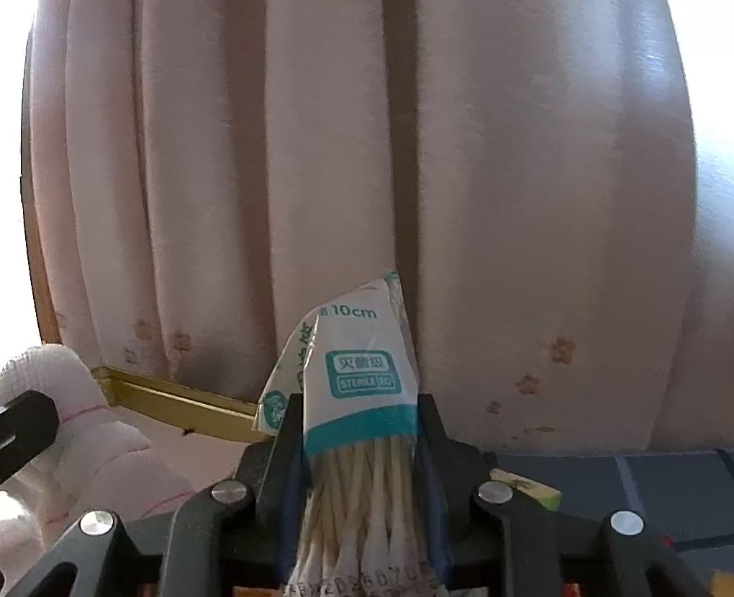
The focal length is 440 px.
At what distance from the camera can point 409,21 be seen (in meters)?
0.247

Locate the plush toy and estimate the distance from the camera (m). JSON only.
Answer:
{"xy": [93, 431], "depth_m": 0.115}

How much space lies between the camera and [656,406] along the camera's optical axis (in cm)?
27.7

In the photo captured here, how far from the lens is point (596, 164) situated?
23.4 centimetres

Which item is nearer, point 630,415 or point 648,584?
point 648,584

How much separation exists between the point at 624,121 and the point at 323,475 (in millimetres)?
255

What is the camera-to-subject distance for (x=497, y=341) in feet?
0.966

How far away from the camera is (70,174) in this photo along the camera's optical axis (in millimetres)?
301

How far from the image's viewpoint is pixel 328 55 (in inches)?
9.68

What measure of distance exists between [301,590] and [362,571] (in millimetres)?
14

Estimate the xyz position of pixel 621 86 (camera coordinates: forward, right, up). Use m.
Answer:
(0.212, 0.154, 0.127)

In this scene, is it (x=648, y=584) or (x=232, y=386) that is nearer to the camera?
(x=648, y=584)

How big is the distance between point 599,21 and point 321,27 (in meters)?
0.174

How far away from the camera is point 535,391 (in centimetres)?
30.0

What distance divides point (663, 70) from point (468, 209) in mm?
163

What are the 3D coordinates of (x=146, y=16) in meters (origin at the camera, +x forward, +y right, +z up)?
(0.234, -0.153, 0.197)

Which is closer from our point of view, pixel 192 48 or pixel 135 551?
pixel 135 551

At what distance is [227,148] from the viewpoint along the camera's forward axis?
28.8 cm
